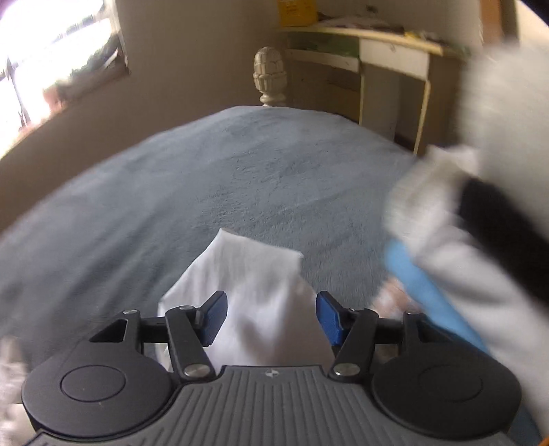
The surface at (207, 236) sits 26 cm from the camera.
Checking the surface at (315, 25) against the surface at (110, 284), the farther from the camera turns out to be the surface at (315, 25).
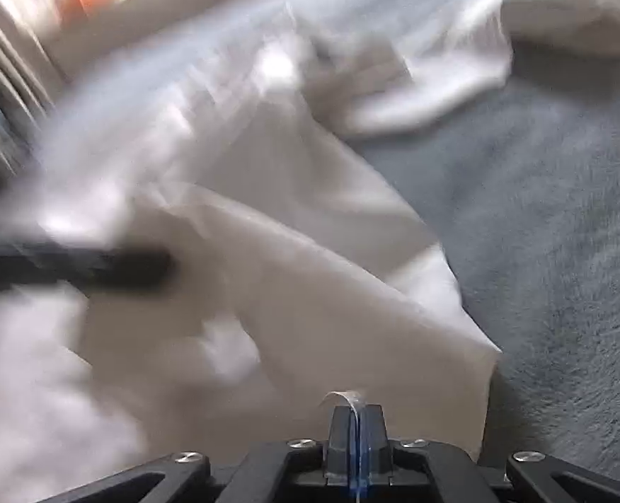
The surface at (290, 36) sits 50 cm from the camera.
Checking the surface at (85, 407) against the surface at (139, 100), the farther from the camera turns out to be the surface at (139, 100).
